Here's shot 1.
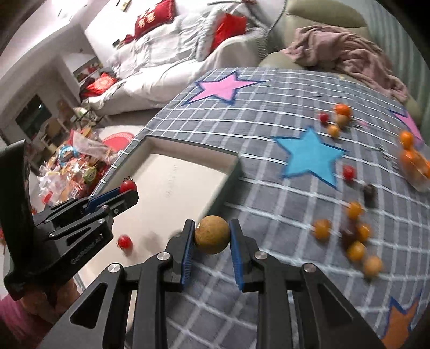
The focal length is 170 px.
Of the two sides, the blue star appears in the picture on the right.
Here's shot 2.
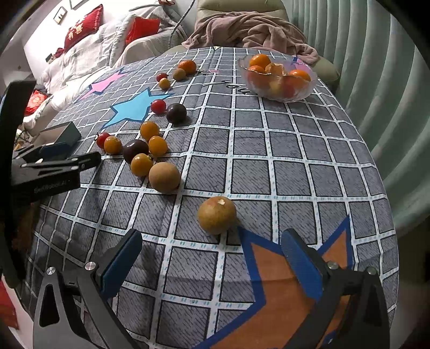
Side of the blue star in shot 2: left.
